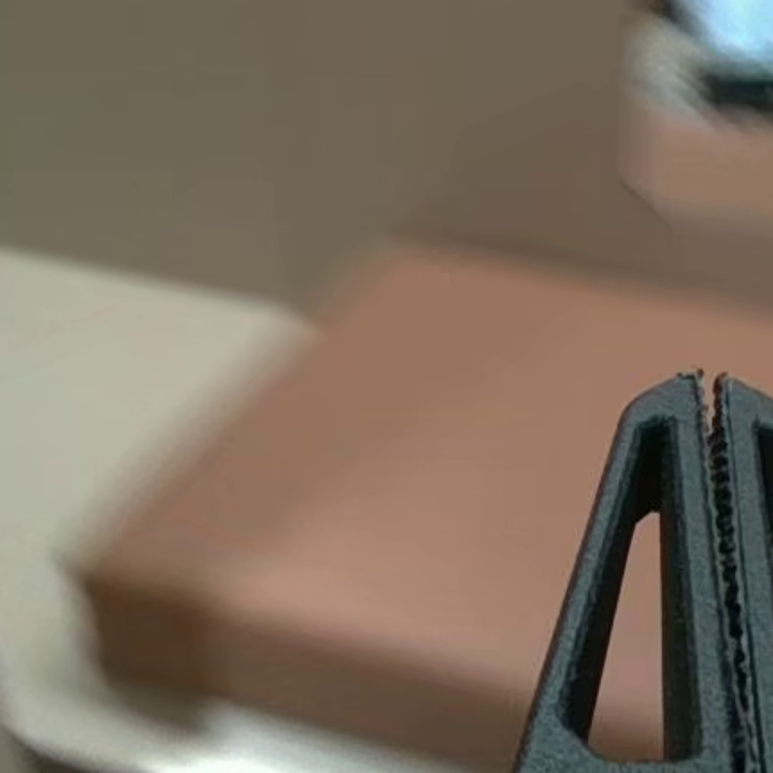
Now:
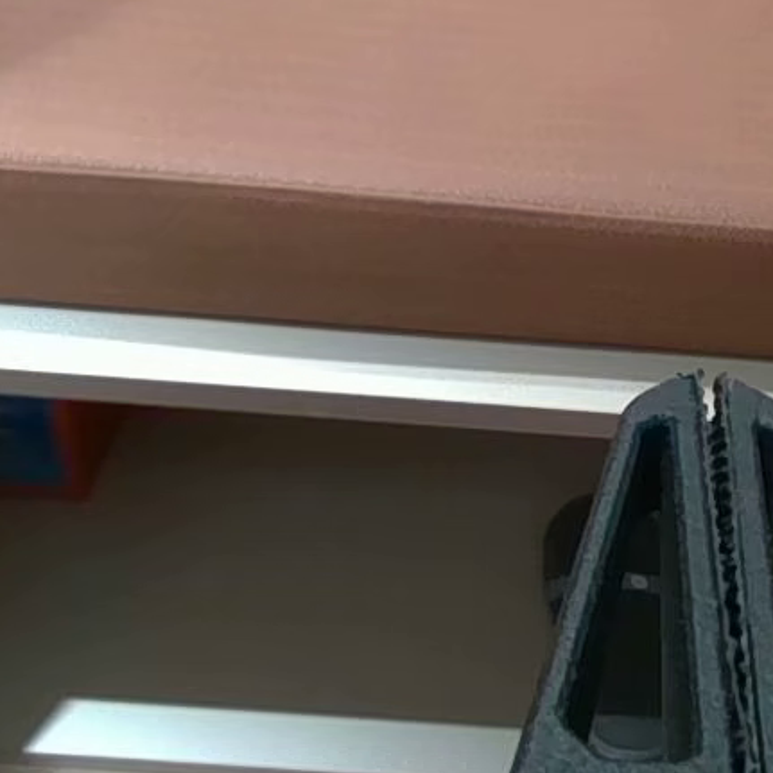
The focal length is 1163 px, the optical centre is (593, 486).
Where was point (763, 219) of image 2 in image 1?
out of view
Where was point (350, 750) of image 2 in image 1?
out of view
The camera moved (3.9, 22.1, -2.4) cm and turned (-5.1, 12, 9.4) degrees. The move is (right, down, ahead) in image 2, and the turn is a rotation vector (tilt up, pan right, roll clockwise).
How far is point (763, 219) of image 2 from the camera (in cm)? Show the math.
Match in image 1: out of view, so can't triangulate
Estimated depth ~ 60.7 cm
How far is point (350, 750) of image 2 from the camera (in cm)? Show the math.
Match in image 1: out of view, so can't triangulate
Estimated depth ~ 86.0 cm
